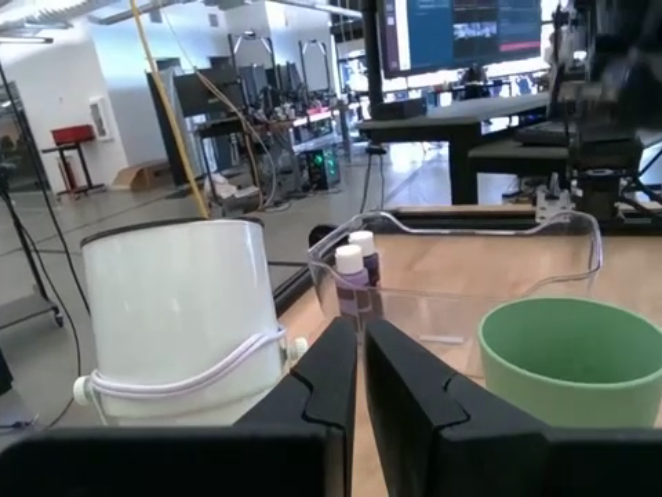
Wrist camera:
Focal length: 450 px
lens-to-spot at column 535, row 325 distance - 11 inches
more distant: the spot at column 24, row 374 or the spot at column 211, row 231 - the spot at column 24, row 374
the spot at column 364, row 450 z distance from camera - 13 inches
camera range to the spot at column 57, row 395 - 72 inches
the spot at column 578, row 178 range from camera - 27 inches
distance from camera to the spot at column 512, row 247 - 27 inches
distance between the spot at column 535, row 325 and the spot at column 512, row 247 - 17 inches
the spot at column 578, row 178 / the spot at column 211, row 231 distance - 25 inches
